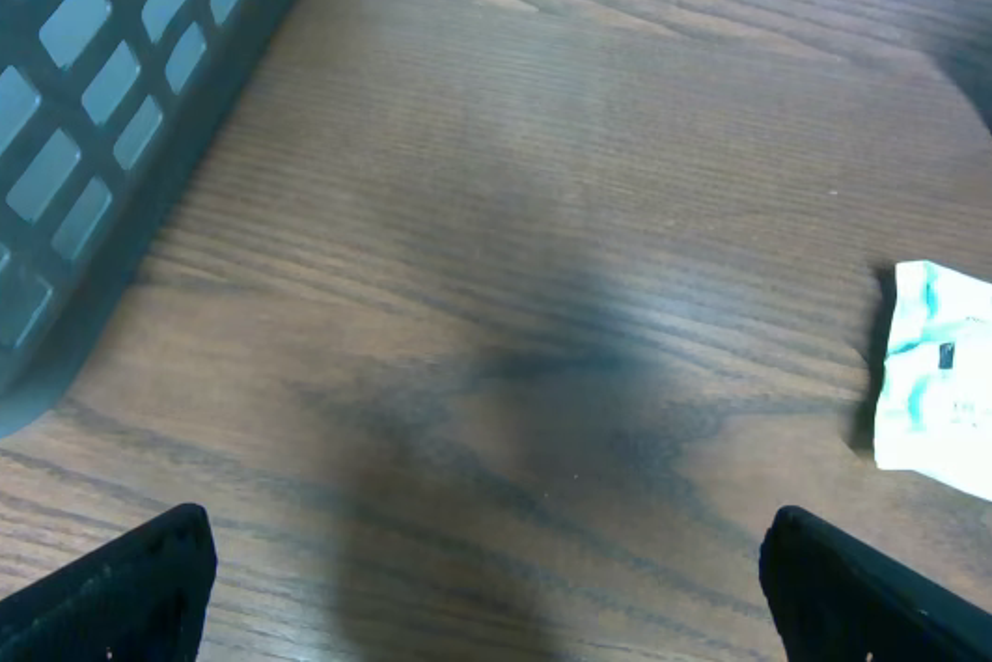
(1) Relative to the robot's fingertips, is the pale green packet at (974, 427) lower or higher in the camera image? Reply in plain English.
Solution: In the camera image, the pale green packet at (974, 427) appears higher than the robot's fingertips.
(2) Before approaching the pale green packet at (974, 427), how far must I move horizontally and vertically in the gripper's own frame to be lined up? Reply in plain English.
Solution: Move 0.170 metres to the right and 0.050 metres down.
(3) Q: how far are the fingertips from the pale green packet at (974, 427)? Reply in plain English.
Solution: It measures 0.204 metres.
